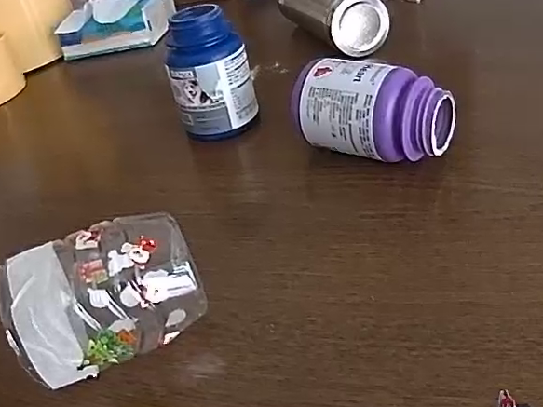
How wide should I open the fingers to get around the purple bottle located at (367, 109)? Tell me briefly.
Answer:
Looks like 0.060 m.
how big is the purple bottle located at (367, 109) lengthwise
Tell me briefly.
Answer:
Looks like 0.108 m.
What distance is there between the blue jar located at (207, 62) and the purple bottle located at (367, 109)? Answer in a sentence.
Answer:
They're about 0.132 m apart.
